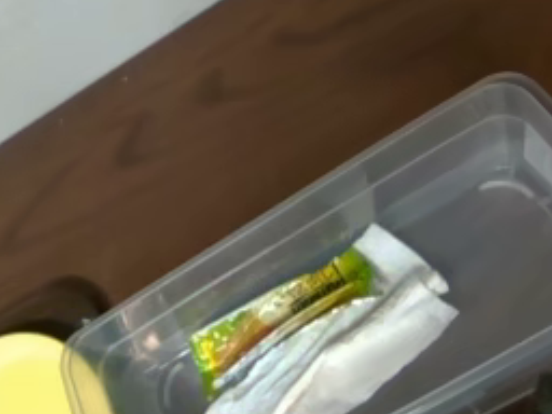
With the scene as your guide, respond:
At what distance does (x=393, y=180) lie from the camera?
45.2 centimetres

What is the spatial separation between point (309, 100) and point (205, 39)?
0.398 feet

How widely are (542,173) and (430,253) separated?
83 millimetres

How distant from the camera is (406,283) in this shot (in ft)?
1.478

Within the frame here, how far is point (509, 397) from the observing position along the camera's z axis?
43.3 centimetres

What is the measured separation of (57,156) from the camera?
0.616m

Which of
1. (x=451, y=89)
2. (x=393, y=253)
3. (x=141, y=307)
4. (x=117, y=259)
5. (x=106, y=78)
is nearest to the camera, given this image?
(x=141, y=307)

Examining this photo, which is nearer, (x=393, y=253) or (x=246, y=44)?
(x=393, y=253)

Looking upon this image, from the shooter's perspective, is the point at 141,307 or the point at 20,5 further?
the point at 20,5

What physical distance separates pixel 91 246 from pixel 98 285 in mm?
35

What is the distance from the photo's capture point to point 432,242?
1.566 ft

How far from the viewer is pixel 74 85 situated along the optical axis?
2.054ft

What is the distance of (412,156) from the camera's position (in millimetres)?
441

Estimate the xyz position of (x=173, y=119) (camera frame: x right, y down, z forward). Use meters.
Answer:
(-0.088, -0.074, 0.587)

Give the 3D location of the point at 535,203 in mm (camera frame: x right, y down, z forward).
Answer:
(159, -3, 465)

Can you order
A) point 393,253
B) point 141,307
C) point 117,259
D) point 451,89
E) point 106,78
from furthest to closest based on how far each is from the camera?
point 106,78 > point 117,259 > point 451,89 > point 393,253 > point 141,307

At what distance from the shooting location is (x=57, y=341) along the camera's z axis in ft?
1.723

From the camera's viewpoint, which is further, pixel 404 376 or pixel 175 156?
pixel 175 156

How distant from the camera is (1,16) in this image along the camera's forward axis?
529 mm

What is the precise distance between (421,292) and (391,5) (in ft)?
0.780

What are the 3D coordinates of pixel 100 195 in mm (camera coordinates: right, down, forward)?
(-151, -10, 584)

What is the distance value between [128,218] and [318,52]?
0.203m

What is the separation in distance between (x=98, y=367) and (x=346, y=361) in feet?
0.515
